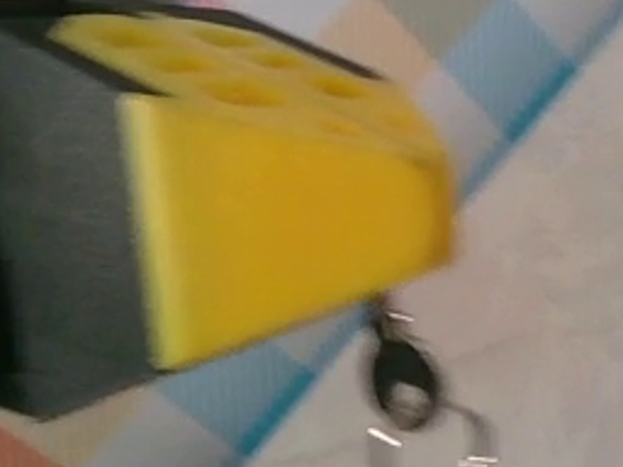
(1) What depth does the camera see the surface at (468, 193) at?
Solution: About 0.824 m
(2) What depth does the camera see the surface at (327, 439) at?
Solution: About 0.666 m
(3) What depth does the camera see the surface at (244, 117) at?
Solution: About 0.119 m
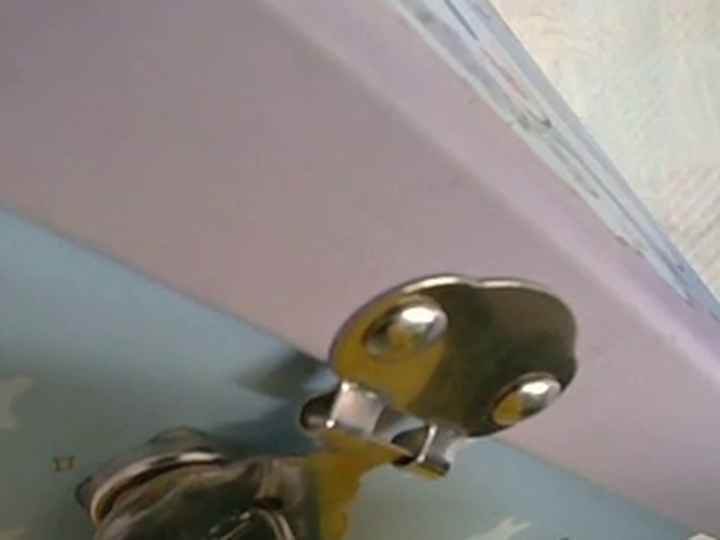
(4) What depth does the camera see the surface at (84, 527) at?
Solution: About 0.073 m
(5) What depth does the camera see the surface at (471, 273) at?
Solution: About 0.064 m
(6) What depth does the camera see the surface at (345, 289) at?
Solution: About 0.061 m
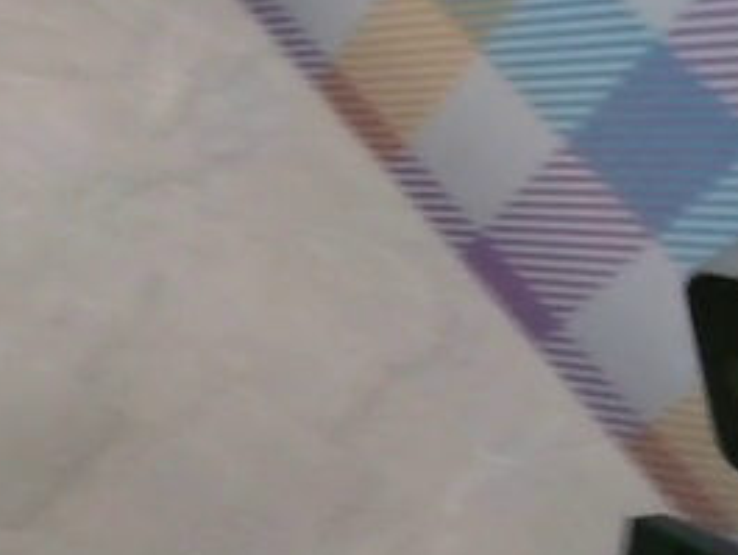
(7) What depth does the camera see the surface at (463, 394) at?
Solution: About 0.648 m
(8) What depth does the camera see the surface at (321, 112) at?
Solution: About 0.772 m
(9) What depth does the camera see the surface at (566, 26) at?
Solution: About 0.753 m
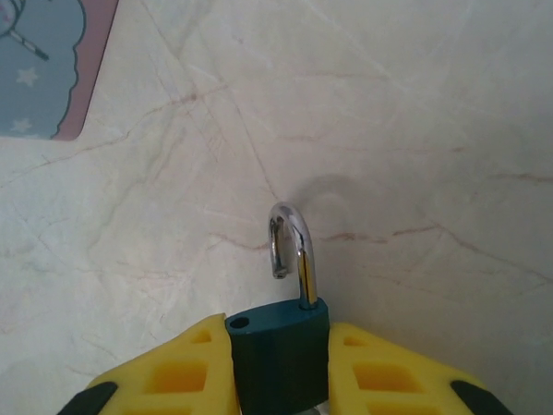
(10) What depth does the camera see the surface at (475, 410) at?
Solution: About 0.056 m
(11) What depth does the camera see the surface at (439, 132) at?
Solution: About 0.080 m
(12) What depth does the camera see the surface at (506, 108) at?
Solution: About 0.073 m
